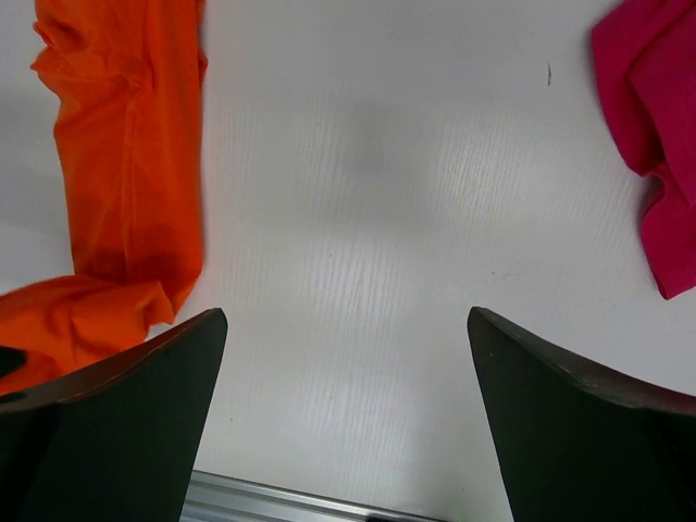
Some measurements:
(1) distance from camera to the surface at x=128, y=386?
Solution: 0.087 m
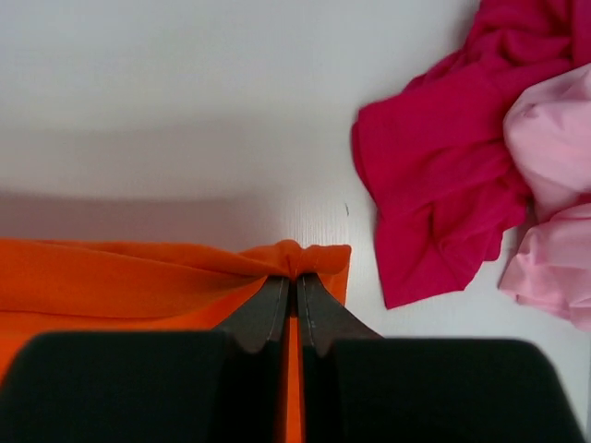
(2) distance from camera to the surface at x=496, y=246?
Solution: 0.361 m
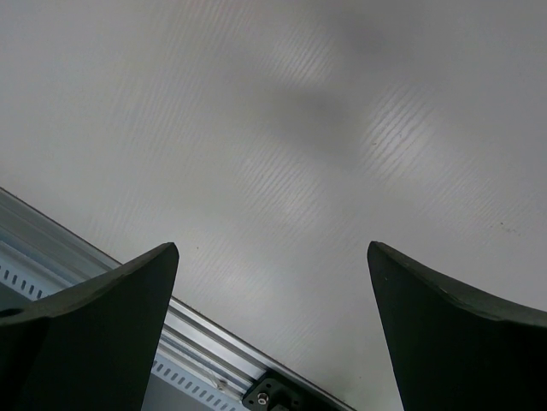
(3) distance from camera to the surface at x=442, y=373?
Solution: 0.086 m
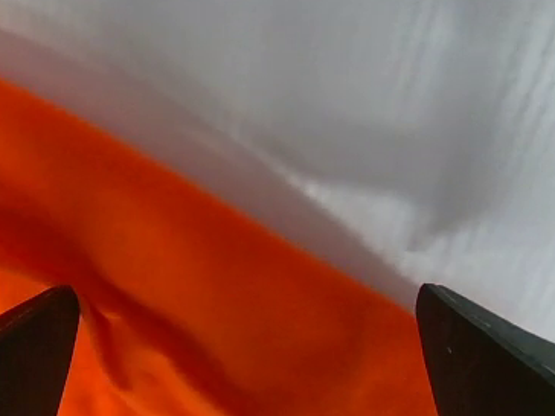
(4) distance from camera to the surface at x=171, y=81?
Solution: 0.148 m
